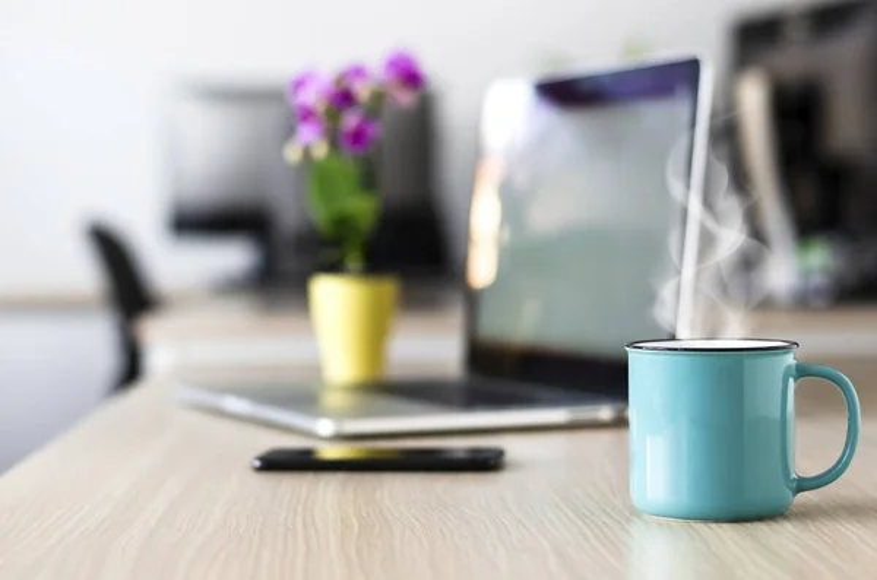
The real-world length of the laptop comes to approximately 0.3 m.
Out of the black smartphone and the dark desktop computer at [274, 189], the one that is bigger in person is the dark desktop computer.
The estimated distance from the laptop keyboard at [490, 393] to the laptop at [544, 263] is 0.1 m.
